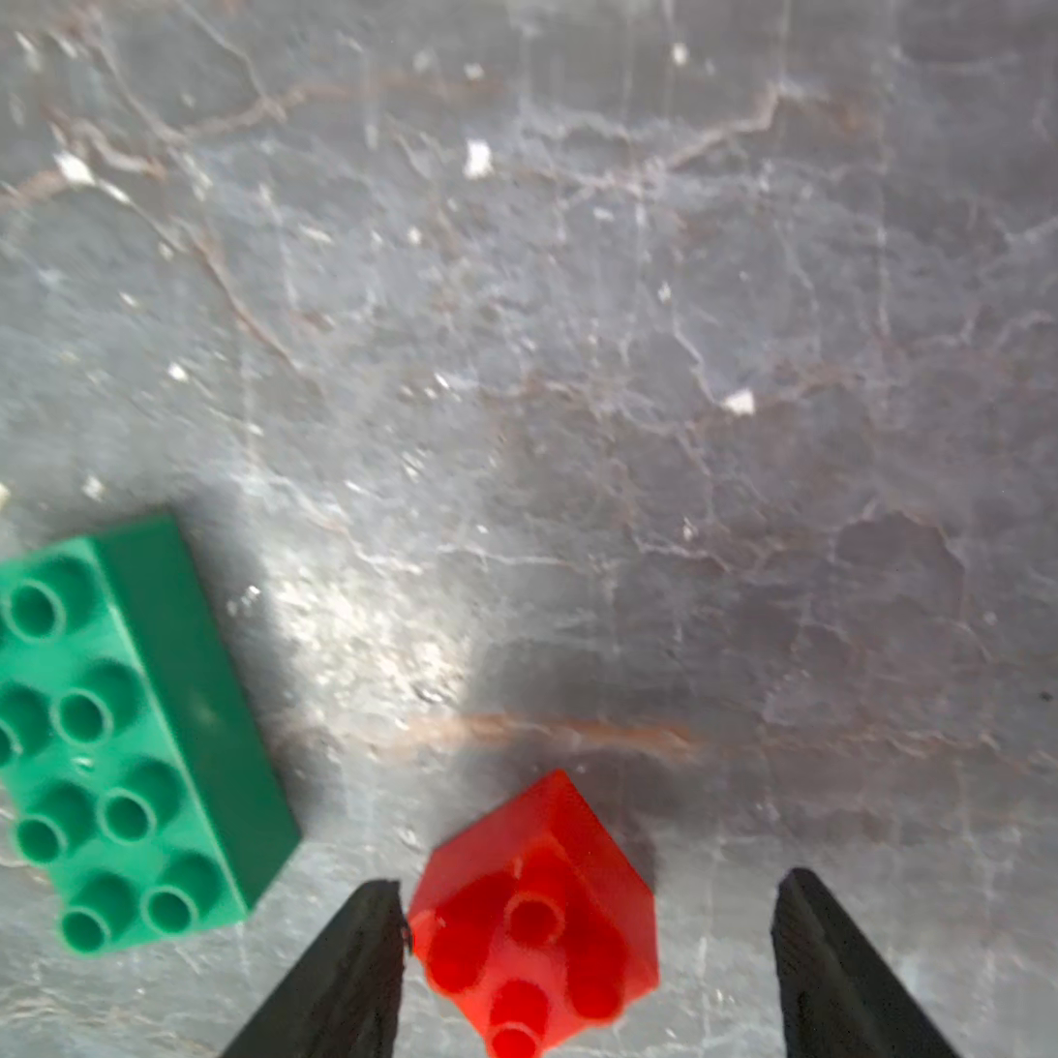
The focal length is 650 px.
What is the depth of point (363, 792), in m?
0.12
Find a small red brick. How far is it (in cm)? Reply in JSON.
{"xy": [537, 925], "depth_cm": 10.2}
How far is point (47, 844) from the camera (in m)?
0.10
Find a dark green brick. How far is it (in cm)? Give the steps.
Pixel: (109, 735)
Edge pixels: (34, 552), (186, 935)
Size in the image = sqrt((186 - 34)^2 + (935 - 552)^2) = 412 px
True size: about 6.1 cm
Distance = focal length * true size / size in the image = 650 * 6.1 / 412 = 9.6 cm
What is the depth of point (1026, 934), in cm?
12.2
